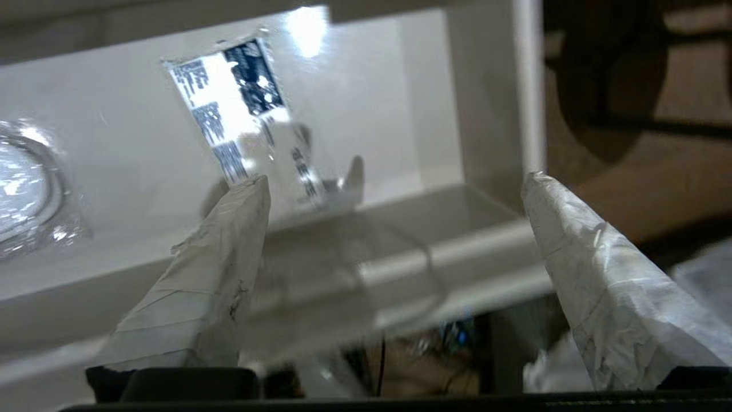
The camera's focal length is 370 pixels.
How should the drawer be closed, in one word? Gently
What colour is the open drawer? The drawer is white.
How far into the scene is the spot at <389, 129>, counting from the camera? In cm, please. 45.4 centimeters
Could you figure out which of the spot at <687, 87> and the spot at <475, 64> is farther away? The spot at <687, 87>
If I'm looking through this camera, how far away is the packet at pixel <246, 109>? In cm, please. 41.2 centimeters
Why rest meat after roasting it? Resting helps the meat keep more of its juices when it is cut.
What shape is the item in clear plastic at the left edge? Round, like a coil
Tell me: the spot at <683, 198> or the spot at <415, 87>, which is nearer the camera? The spot at <415, 87>
